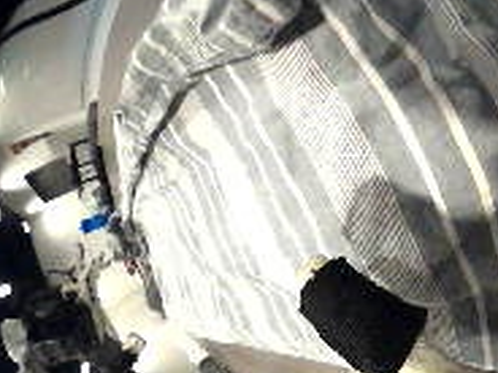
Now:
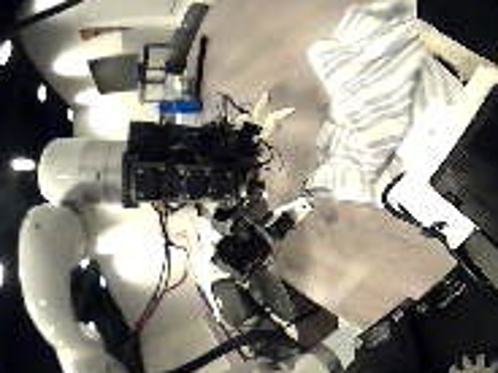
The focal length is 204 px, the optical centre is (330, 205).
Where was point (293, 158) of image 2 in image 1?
hidden
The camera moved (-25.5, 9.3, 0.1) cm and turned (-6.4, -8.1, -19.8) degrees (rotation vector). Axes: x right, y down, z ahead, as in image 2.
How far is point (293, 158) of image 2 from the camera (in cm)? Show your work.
In image 1: hidden, so can't triangulate
Depth by eye ≈ 41.9 cm
